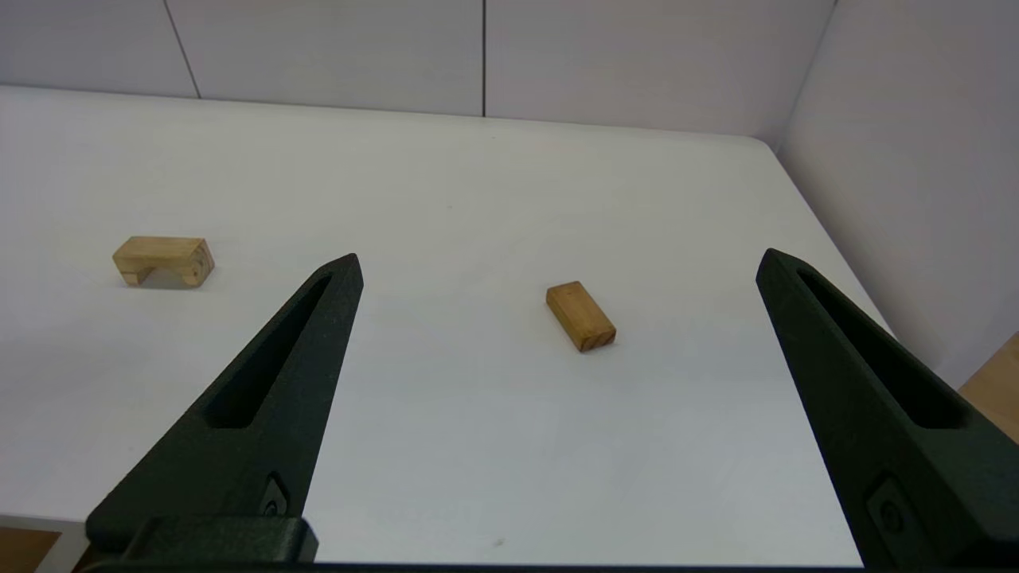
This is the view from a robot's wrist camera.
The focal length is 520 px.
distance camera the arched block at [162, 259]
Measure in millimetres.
Depth: 383mm.
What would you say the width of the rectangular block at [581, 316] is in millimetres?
31mm, roughly.
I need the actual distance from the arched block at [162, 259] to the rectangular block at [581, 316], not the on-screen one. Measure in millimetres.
~315mm
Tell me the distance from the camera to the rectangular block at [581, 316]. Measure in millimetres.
It's roughly 368mm from the lens.
